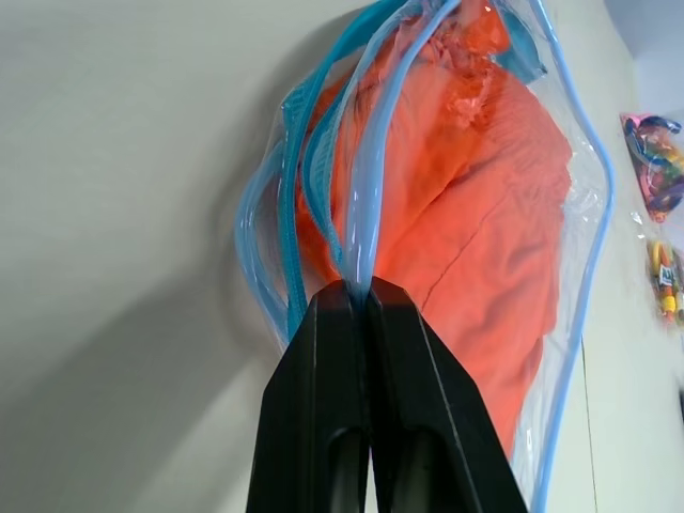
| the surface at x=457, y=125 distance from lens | 169 mm |
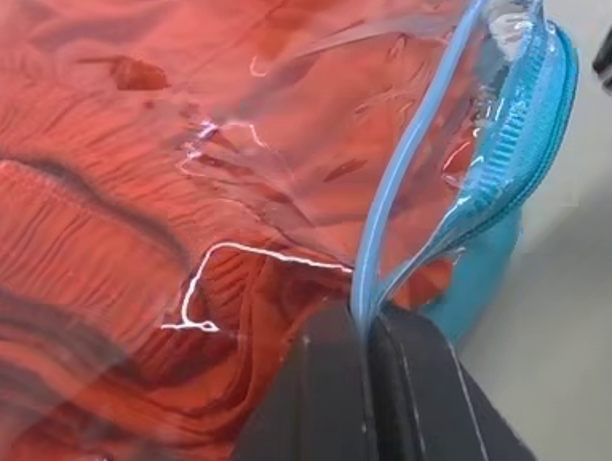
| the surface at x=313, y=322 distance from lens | 78 mm |
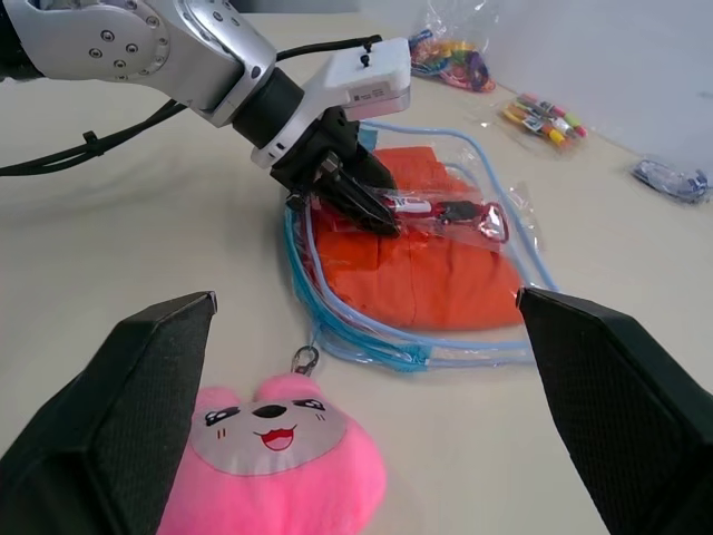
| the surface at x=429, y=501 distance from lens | 217 mm |
